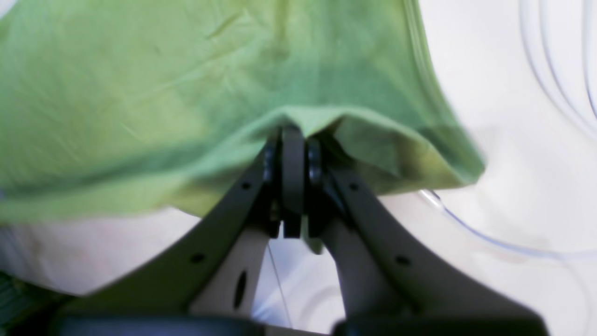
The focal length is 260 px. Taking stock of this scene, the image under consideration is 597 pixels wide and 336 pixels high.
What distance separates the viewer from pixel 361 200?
0.08 meters

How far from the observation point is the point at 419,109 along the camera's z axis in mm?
150

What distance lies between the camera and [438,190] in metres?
0.17

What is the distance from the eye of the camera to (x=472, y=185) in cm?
16.4

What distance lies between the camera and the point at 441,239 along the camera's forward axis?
0.18 meters

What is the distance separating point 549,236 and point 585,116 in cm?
7.5

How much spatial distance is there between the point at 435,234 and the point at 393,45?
0.13 meters

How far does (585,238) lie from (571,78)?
9.7cm

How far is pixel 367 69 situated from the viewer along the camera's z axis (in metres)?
0.15

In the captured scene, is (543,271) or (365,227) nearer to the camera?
(365,227)

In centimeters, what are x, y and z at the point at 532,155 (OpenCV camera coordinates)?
(13.7, -0.7, 14.9)

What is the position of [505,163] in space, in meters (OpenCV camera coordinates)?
(0.126, -0.003, 0.155)

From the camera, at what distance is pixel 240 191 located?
8.3cm

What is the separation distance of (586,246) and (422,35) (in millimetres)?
163

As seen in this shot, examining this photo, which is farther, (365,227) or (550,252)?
(550,252)

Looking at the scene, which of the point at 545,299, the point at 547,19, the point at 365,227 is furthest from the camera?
the point at 545,299

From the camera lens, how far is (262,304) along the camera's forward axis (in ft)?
0.89

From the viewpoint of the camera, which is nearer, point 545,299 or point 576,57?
point 576,57

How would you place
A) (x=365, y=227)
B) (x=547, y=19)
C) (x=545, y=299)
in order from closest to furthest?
(x=365, y=227), (x=547, y=19), (x=545, y=299)

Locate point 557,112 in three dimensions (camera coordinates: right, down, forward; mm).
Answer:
(143, -31, 139)

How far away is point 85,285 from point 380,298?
0.55 meters

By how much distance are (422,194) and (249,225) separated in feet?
0.47

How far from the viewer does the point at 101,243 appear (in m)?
0.36
